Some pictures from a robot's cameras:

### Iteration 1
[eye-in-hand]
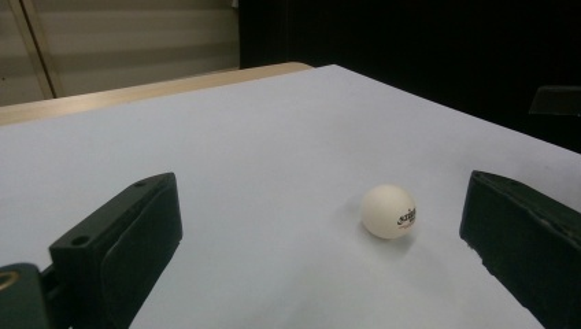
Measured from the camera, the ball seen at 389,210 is 20.4 centimeters away.
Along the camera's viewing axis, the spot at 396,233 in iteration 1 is 20.6 centimeters out.

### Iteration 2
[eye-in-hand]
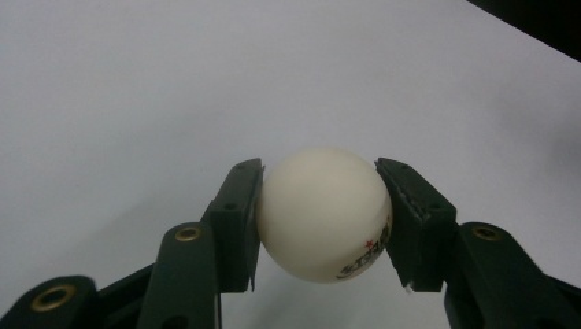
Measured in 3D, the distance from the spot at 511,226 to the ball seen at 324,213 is 18.9 centimeters.
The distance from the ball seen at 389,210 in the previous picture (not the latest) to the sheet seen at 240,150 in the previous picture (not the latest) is 16.2 centimeters.
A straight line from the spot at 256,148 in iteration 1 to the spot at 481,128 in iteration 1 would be 33.2 centimeters long.
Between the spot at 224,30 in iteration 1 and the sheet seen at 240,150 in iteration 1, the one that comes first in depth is the sheet seen at 240,150 in iteration 1.
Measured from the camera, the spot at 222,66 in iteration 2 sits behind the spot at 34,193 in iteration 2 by 8.0 centimeters.
